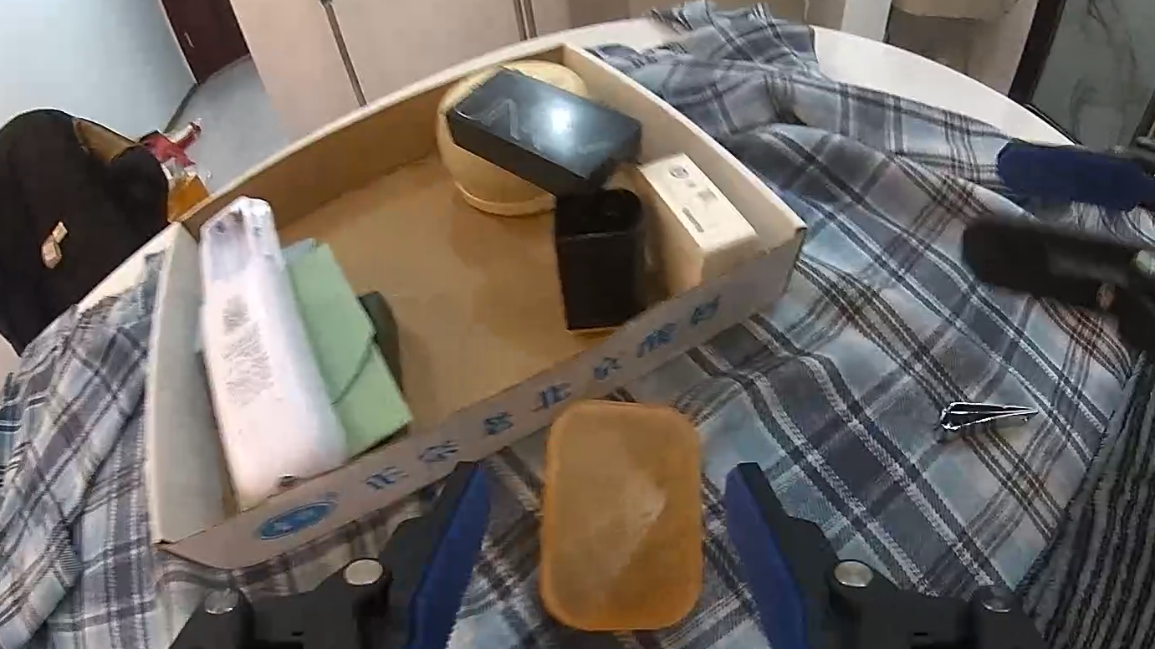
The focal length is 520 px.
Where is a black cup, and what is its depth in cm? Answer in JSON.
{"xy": [599, 257], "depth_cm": 16.5}
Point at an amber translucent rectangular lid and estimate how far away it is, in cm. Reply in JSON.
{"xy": [621, 516], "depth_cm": 12.4}
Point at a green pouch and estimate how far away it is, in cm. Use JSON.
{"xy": [348, 344], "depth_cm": 16.1}
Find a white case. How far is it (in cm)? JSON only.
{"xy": [260, 344], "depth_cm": 14.0}
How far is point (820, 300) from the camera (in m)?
0.191
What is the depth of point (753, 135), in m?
0.241
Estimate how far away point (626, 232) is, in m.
0.161
